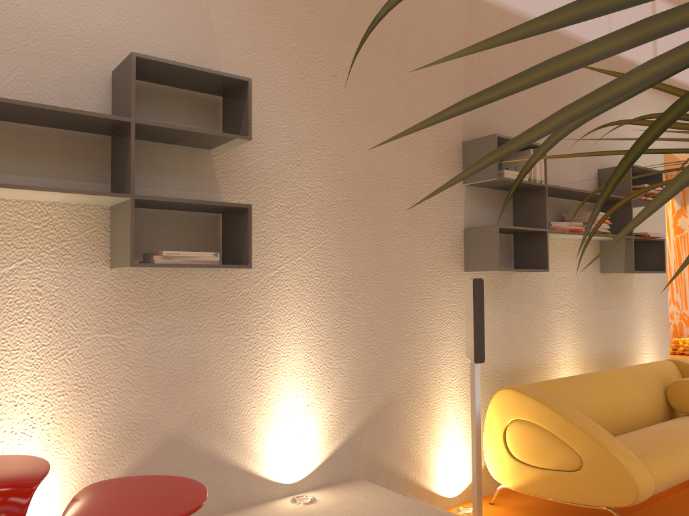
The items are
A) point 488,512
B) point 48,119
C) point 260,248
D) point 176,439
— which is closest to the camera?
point 48,119

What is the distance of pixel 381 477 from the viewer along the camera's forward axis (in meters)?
3.13

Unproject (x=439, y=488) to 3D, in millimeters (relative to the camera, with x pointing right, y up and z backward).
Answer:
(535, -1304, -3378)

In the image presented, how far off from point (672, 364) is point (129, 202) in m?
4.03

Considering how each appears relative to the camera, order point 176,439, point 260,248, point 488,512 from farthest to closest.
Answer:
point 488,512 → point 260,248 → point 176,439

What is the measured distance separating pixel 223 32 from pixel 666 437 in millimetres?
3150

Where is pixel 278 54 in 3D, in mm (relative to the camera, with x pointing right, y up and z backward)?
(-317, 975, -2850)

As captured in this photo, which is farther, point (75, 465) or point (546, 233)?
point (546, 233)

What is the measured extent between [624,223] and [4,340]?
3972 millimetres

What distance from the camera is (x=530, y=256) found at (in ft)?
12.3

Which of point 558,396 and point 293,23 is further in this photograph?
point 558,396

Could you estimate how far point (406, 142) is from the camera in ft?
10.9

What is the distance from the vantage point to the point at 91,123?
219 cm

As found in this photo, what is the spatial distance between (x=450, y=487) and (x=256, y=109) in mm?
2352

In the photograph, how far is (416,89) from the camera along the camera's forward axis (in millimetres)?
3398

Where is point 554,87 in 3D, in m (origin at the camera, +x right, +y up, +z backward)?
(1.48, 1.21, -4.22)

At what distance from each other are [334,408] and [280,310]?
590mm

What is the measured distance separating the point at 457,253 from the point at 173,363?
1806 millimetres

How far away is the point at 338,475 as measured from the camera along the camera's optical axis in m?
2.96

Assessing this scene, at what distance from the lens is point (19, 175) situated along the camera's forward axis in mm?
2167

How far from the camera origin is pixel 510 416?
3.29 m

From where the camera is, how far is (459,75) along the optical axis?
362cm

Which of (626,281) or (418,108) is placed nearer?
(418,108)
